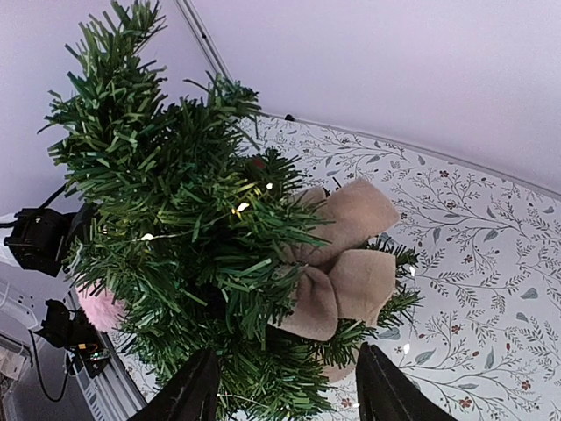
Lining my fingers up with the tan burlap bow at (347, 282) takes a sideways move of 3 centimetres right.
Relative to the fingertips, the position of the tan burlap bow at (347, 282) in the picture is higher.
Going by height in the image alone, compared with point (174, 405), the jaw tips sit higher.
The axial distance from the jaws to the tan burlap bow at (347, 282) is 6 centimetres.
